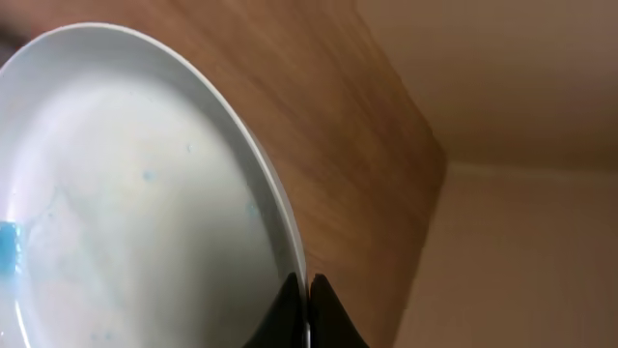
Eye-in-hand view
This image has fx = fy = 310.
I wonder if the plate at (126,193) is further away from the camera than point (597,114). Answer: Nope.
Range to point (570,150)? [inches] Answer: 24.5 in.
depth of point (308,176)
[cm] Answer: 47.5 cm.
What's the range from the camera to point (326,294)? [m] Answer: 0.076 m.
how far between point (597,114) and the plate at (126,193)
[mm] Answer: 689 mm.
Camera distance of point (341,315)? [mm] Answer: 66 mm.
